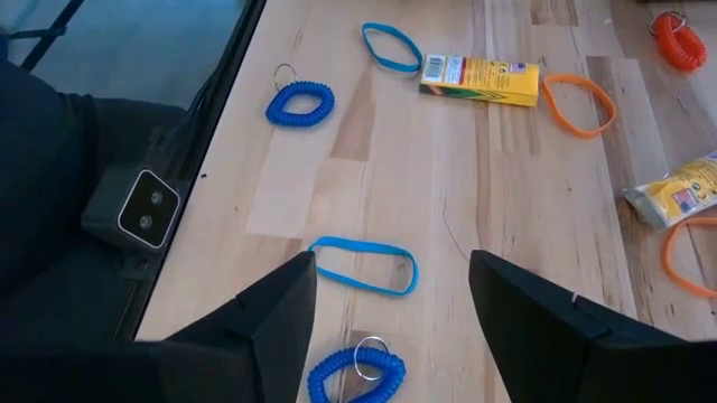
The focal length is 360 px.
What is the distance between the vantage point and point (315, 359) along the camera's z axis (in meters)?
0.223

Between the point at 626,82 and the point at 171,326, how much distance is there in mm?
404

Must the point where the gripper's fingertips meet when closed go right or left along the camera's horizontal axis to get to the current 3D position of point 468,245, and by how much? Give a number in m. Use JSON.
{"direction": "right", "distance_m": 0.060}

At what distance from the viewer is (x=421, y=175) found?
278 mm

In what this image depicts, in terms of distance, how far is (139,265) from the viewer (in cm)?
25.1

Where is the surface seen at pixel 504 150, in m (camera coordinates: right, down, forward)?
(0.108, -0.040, 0.285)

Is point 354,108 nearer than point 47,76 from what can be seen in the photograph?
Yes

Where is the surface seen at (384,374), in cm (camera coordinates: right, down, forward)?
(1.1, 10.1, 21.2)

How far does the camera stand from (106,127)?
560 millimetres

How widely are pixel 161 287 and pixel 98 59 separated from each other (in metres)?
1.787

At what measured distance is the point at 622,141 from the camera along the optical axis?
0.930 feet

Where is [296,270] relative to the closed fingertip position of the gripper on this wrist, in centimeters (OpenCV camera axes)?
(-2.8, -0.2, -2.0)

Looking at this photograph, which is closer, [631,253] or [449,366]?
[449,366]

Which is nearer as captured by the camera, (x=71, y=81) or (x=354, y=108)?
(x=354, y=108)

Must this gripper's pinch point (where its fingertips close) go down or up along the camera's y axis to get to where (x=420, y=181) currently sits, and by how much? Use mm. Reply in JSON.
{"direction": "up", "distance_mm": 34}

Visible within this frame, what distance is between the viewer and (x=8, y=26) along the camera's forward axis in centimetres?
168.8

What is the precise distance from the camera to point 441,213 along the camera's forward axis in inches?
10.37

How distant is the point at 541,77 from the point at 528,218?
0.140 meters

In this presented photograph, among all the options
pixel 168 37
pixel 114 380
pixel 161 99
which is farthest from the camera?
pixel 168 37

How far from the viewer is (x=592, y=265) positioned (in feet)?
0.789

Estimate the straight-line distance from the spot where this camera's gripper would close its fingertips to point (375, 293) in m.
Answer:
0.137

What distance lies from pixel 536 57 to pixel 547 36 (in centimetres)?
3.2

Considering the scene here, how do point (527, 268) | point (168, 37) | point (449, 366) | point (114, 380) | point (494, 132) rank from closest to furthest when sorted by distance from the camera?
1. point (114, 380)
2. point (449, 366)
3. point (527, 268)
4. point (494, 132)
5. point (168, 37)

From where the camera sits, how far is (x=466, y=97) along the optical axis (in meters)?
0.309

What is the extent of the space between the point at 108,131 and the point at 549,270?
24.75 inches

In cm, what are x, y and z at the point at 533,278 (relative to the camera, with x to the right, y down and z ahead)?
(3.9, 1.8, 8.4)

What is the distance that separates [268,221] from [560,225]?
0.209 m
